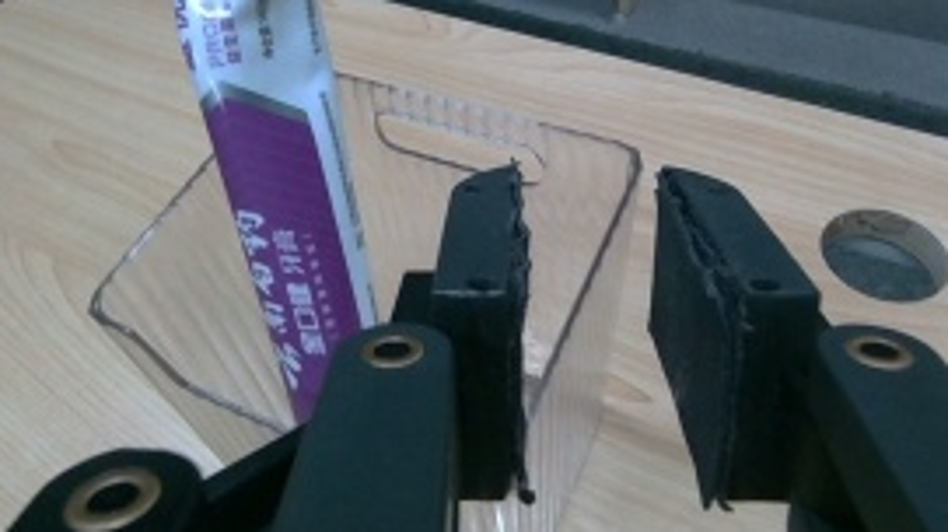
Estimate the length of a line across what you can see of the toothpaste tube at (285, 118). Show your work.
Real span: about 3.3 cm
Endpoints: (212, 139), (333, 105)
Span in pixels = sqrt((333 - 212)^2 + (139 - 105)^2) = 126 px
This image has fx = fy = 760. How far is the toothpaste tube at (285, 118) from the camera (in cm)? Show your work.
Distance from the camera = focal length * real span / span in pixels = 760 * 3.3 / 126 = 19.9 cm
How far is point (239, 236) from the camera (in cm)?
20.3
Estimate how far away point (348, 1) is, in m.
0.476
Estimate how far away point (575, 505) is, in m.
0.242
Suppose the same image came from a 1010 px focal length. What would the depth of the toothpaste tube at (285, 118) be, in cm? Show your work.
Distance from the camera = focal length * real span / span in pixels = 1010 * 3.3 / 126 = 26.5 cm
